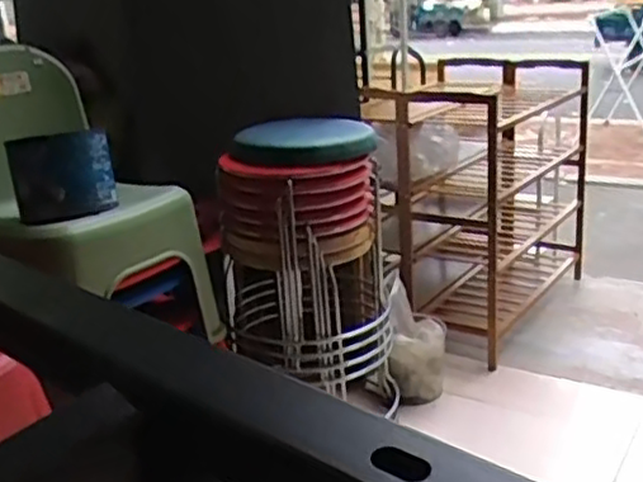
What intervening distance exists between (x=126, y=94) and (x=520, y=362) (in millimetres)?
1189

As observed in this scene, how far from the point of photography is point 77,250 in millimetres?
1217

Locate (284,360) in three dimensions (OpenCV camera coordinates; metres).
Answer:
(-0.073, 0.238, 1.518)

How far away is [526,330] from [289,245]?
97.2 centimetres

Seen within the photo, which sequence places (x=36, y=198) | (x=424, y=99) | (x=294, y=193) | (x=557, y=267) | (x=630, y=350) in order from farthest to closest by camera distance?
(x=557, y=267) → (x=630, y=350) → (x=424, y=99) → (x=294, y=193) → (x=36, y=198)

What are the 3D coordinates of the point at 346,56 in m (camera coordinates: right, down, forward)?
(0.056, -0.407, 1.684)

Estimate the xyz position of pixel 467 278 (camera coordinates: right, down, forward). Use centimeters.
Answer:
(43.3, 11.1, 226.0)

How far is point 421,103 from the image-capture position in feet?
5.771

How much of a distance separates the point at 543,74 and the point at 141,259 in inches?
58.96

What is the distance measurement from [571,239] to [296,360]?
1.381m

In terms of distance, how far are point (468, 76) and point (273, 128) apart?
969 mm

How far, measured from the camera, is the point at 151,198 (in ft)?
4.379

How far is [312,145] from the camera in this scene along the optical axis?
1398 millimetres

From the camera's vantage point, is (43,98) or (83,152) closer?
(83,152)

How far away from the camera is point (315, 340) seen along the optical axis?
4.843ft

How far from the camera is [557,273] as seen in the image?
235.9cm

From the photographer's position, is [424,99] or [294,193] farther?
[424,99]

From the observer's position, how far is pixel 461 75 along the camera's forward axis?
2334 mm

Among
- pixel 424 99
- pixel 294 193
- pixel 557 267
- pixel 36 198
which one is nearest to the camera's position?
pixel 36 198

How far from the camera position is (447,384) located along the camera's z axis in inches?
70.52

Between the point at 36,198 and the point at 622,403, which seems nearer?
the point at 36,198

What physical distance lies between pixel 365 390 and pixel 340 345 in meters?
0.317

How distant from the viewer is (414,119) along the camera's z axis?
1849 millimetres
